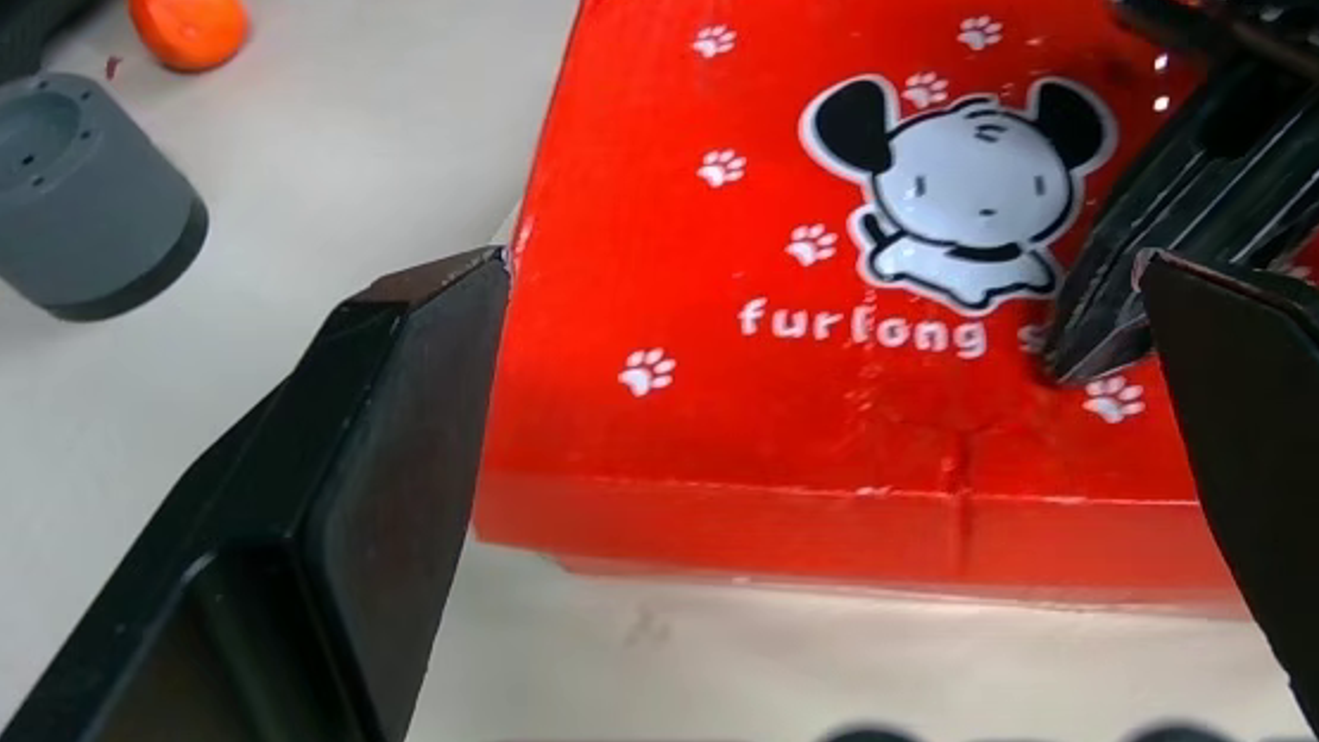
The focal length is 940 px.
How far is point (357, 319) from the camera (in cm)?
7.7
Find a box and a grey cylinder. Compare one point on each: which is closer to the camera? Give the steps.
Box: at (816, 186), depth ≈ 21.8 cm
Grey cylinder: at (98, 222), depth ≈ 29.8 cm
Depths: 21.8 < 29.8
Answer: box
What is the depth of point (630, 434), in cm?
18.8
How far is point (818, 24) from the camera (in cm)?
24.7
